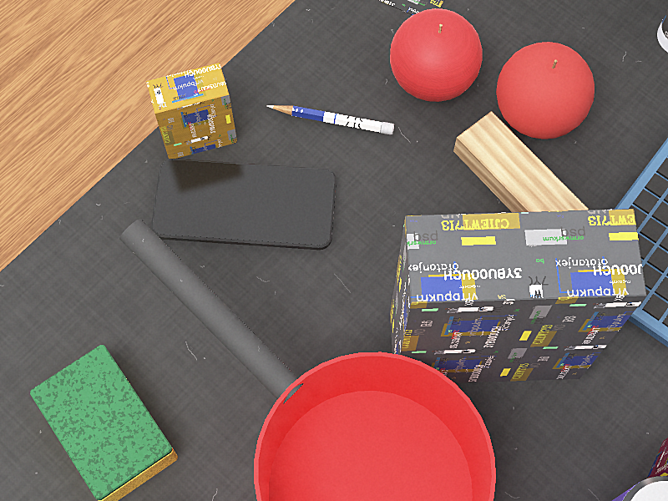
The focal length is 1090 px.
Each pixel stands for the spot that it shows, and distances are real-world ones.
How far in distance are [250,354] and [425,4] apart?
1.341 feet

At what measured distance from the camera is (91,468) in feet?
2.70

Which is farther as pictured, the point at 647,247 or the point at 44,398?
the point at 647,247

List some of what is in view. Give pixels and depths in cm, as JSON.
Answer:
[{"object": "phone", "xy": [245, 204], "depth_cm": 93.8}, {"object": "block", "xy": [512, 169], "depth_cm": 92.8}]

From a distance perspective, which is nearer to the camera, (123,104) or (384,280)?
(384,280)

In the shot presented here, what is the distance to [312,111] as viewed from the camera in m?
0.97

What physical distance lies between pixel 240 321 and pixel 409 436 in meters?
0.17

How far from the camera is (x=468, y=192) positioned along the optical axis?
95.1 cm

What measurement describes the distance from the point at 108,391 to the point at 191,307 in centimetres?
10.7

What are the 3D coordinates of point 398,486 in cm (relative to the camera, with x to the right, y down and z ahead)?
(5.0, 18.4, 85.4)

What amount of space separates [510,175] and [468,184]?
44 mm

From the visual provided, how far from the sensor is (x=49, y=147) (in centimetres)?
169.7

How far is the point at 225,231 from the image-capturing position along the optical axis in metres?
0.93

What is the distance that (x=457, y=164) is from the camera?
0.96 m

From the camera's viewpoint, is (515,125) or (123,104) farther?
(123,104)

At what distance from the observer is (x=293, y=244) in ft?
3.03

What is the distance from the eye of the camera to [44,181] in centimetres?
167.5

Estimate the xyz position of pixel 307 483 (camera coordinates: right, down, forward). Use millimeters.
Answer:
(-21, 182, 854)
